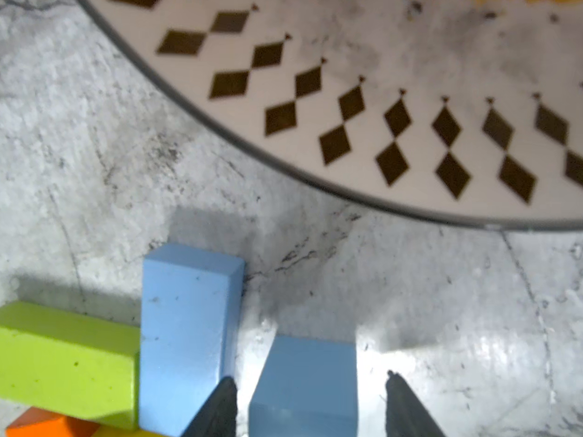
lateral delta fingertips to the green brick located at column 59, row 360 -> 3.5 inches to the left
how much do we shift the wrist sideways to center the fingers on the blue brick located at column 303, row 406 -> 0.1 inches to the left
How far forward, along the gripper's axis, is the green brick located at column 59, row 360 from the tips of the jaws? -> about 0.5 inches
